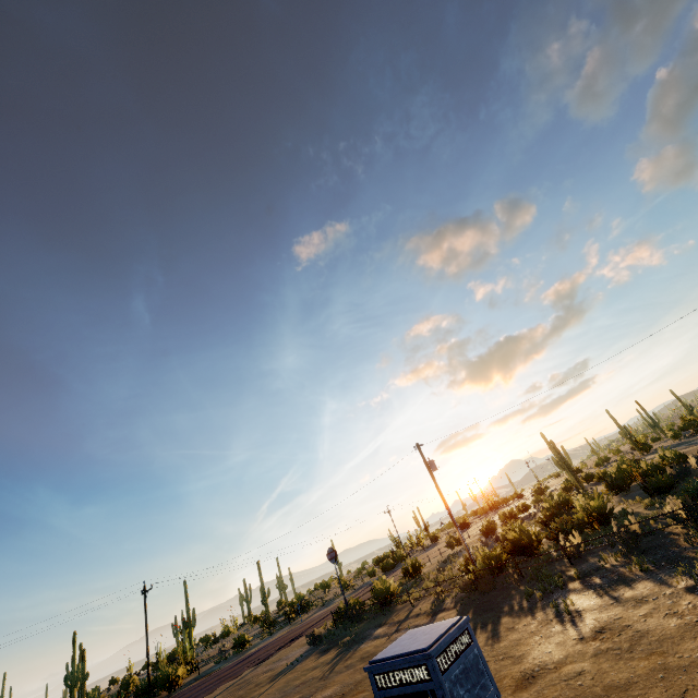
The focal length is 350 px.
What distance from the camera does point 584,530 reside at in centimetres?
2036

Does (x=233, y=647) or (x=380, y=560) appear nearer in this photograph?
(x=233, y=647)

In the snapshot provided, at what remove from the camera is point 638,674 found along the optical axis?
273 inches

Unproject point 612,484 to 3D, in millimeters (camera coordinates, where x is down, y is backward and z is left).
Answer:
(11186, -28750, -21697)

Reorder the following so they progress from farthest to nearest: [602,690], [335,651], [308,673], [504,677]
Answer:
[335,651], [308,673], [504,677], [602,690]

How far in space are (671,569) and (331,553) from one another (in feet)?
73.1

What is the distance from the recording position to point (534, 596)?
14000 millimetres

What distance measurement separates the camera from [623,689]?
22.0 feet

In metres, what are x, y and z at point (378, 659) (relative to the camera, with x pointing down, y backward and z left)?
(3.69, -4.15, -0.36)

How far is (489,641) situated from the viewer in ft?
37.5

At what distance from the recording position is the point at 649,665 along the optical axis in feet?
23.1

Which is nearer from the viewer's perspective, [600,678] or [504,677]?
[600,678]

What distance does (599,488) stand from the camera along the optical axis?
1606 inches

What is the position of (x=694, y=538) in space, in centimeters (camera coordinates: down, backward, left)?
(679, -1252, -1238)

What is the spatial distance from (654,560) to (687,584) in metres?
3.45

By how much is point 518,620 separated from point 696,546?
652 cm

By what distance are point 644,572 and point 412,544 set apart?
237 feet

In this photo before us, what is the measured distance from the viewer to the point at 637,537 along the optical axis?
14289mm

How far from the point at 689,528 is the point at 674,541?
0.82 meters

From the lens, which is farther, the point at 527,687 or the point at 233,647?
the point at 233,647

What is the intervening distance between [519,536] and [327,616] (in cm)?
2032

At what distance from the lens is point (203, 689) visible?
22.5 metres

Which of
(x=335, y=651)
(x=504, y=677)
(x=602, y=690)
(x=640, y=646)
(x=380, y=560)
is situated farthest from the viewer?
(x=380, y=560)
